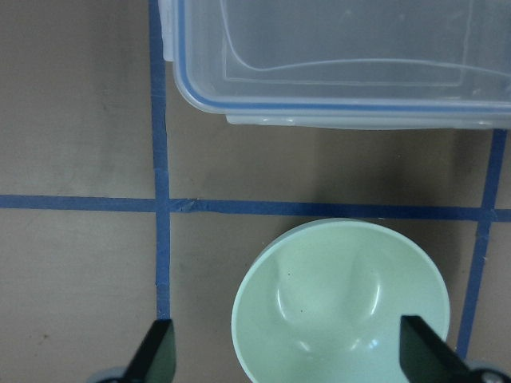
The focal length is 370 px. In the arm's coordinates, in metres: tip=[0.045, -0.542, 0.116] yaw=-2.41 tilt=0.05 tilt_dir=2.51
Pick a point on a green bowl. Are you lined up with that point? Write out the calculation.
Green bowl: pixel (323, 297)
Where the gripper would land: (271, 243)
Error right in the picture ≈ 0.039 m
Error up in the picture ≈ -0.043 m
Picture right, in the arm's axes = (cos(yaw), sin(yaw)) = (cos(-2.41), sin(-2.41)) = (-0.744, -0.668)
Picture up, in the arm's axes = (-sin(yaw), cos(yaw)) = (0.668, -0.744)
Move = error right * picture right + error up * picture up = 0.039 * (-0.744, -0.668) + (-0.043) * (0.668, -0.744) = (-0.058, 0.006) m
Target = tip + move = (0.045, -0.542) + (-0.058, 0.006) = (-0.013, -0.536) m
Length of the move = sqrt((-0.058)^2 + 0.006^2) = 0.058 m
Lined up (within 0.02 m)? 0.058 >= 0.02, so no
